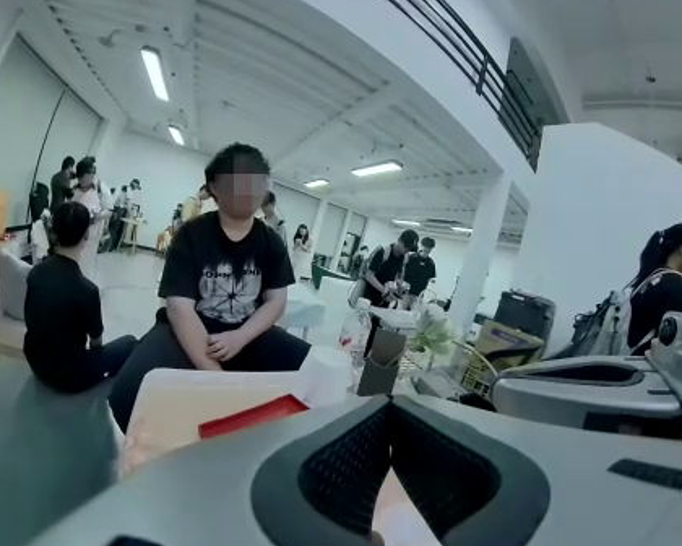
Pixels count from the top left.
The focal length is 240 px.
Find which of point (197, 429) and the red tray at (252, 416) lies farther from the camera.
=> the red tray at (252, 416)
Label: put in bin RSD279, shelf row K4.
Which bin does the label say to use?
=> The label says to use bin RSD279.
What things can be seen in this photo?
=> There are several people in dark shirts, a red tray on a pale surface, a green plant, a yellow basket, backpacks and grey gripper parts.
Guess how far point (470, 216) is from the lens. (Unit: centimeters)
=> roughly 433.6 centimetres
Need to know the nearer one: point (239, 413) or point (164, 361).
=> point (239, 413)
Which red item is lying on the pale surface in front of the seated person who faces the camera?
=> Tray
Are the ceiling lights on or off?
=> Switched on
